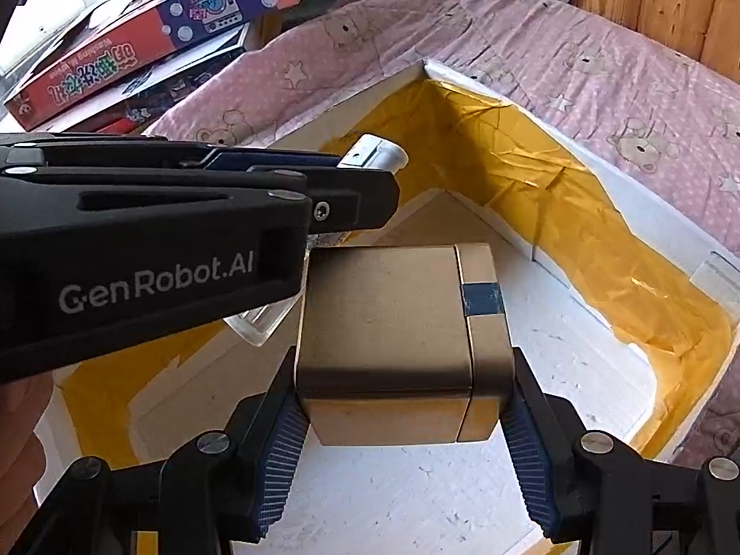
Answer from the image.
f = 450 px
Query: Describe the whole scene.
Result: A black gripper marked GenRobot.AI holds a shiny gold-brown box with a small dark patch above an open white container with yellow-brown tape on its inner sides. The container rests on pink fabric printed with bears and stars. Colourful boxes are stacked at the top left, and part of a hand shows at the left edge.
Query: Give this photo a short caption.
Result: Gripper holding a gold-brown box
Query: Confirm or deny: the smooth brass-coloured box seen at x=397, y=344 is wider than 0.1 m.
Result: No
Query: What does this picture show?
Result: A black gripper is holding a shiny gold-brown box over an open white container whose sides are lined with yellow-brown tape.
